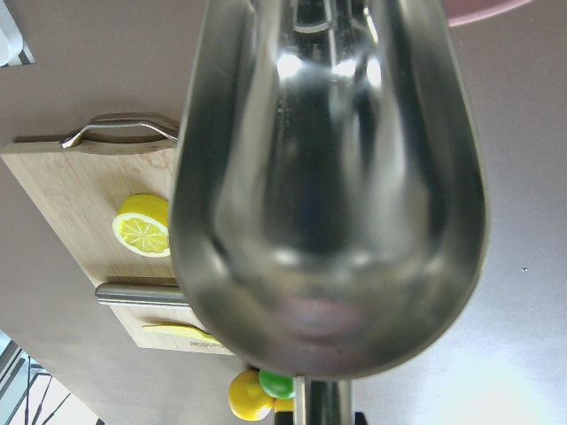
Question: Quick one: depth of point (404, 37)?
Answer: 13.1 centimeters

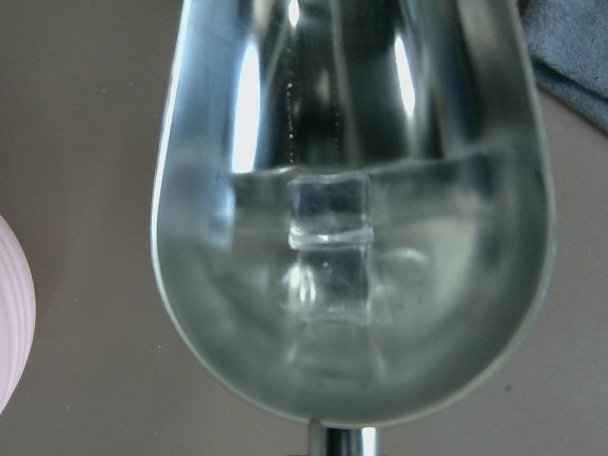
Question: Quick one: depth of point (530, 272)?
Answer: 13.8 centimeters

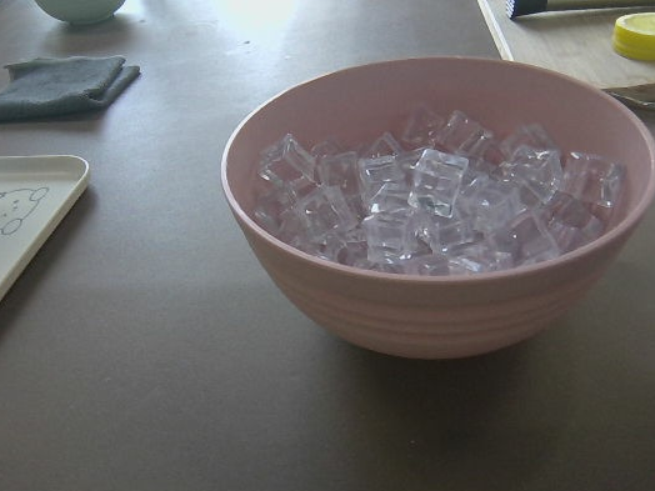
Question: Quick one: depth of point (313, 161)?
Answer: 33.0 centimeters

